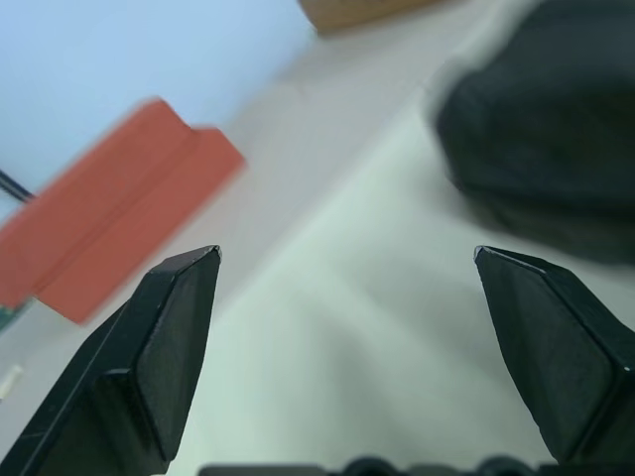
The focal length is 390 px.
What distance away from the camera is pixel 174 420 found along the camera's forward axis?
70mm

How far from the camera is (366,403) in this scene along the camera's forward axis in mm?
136

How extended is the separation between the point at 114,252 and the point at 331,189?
238 millimetres

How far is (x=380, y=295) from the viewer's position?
163 millimetres

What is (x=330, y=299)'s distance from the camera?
179 millimetres

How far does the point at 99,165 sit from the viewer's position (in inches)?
13.39

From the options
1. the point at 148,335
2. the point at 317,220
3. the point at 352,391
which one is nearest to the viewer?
the point at 148,335

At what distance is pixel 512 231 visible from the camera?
0.150 metres

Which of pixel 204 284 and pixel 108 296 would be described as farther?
pixel 108 296

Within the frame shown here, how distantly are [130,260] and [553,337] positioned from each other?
374mm

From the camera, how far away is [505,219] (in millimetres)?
153

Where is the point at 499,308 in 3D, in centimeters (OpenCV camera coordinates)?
(4.2, 1.6, 9.0)

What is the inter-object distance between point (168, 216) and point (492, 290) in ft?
1.124

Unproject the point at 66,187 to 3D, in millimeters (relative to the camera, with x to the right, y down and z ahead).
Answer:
(-210, -44, 333)

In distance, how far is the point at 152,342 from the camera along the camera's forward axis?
62 millimetres

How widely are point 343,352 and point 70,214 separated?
0.296 m

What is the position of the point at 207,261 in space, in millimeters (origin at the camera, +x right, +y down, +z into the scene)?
(-25, 5, 92)

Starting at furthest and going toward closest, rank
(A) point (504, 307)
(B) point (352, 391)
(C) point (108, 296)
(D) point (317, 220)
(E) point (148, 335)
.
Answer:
(C) point (108, 296) > (D) point (317, 220) > (B) point (352, 391) > (A) point (504, 307) > (E) point (148, 335)

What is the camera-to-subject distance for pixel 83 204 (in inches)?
13.49

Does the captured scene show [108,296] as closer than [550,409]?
No

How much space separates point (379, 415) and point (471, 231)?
3.11 inches

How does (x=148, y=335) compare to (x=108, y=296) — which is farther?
(x=108, y=296)

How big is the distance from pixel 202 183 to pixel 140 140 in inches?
2.67
